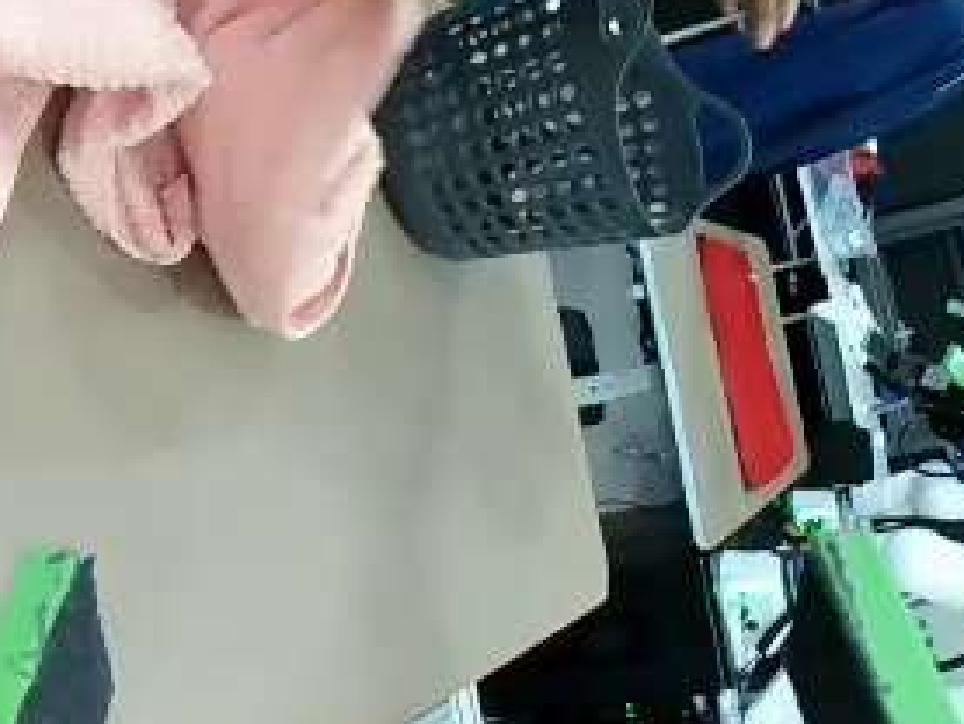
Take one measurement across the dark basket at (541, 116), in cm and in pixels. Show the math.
Real size ≈ 25.0 cm
Opposite edges: (392, 205), (672, 64)
Size in pixels = sqrt((672 - 392)^2 + (205 - 64)^2) = 313 px
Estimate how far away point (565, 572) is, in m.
1.126
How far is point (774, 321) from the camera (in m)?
2.912
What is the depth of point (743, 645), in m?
2.061
